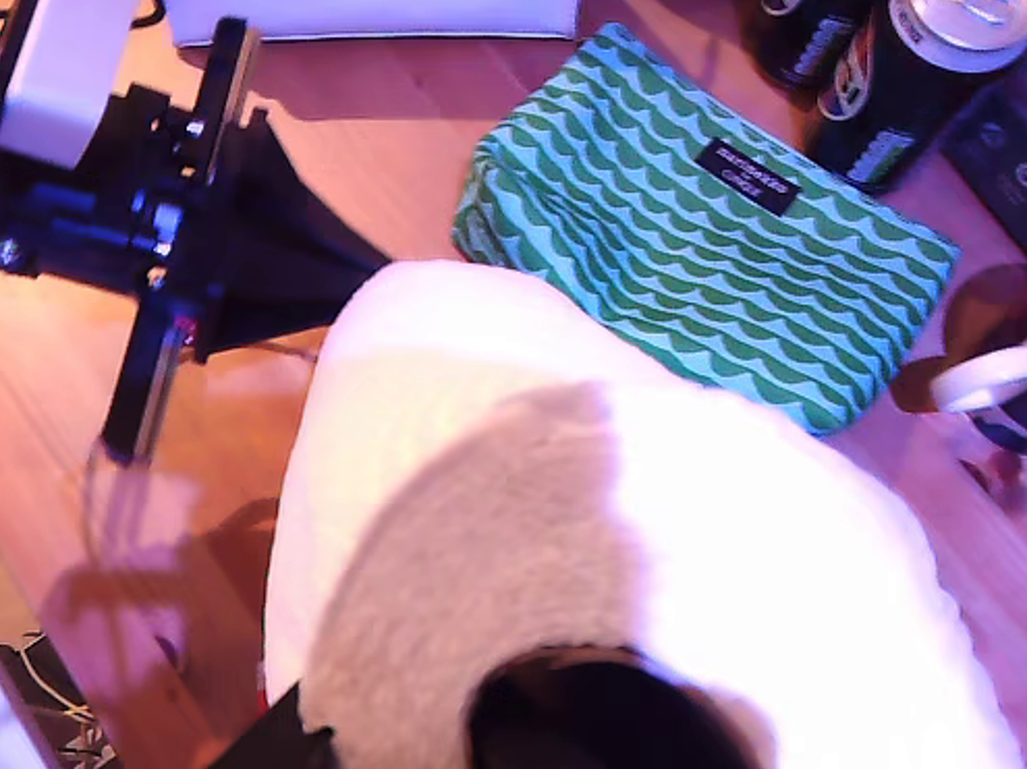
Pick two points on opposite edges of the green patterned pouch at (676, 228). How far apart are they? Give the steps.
Real span ≈ 22.1 cm
Endpoints: (509, 118), (895, 372)
Span in pixels = sqrt((895 - 509)^2 + (372 - 118)^2) = 462 px
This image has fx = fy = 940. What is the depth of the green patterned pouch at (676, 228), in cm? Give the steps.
Depth = focal length * real span / span in pixels = 940 * 22.1 / 462 = 45.0 cm
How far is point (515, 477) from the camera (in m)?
0.09
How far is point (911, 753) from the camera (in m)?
0.09
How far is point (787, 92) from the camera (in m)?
0.51
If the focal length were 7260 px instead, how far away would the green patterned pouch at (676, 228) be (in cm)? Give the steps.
Depth = focal length * real span / span in pixels = 7260 * 22.1 / 462 = 347.3 cm
